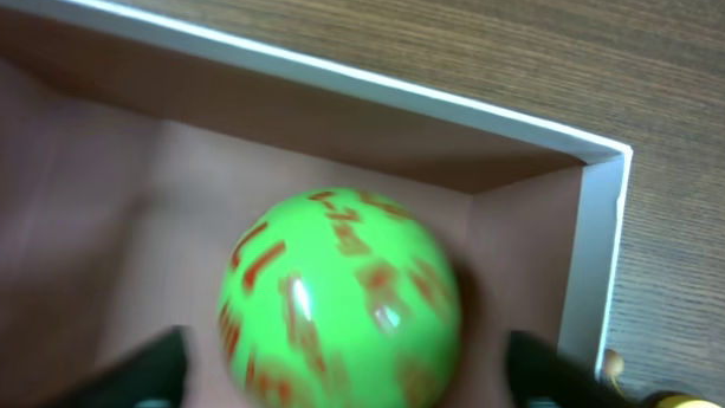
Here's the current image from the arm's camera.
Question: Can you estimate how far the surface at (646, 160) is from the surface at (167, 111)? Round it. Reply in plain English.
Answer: approx 23 cm

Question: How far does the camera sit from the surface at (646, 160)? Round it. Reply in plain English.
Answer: Somewhere near 20 cm.

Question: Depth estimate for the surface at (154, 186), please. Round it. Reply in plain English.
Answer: It's about 17 cm away.

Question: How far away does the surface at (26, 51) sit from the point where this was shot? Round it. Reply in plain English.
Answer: Maybe 12 cm.

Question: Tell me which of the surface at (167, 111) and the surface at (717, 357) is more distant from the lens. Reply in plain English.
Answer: My answer is the surface at (717, 357).

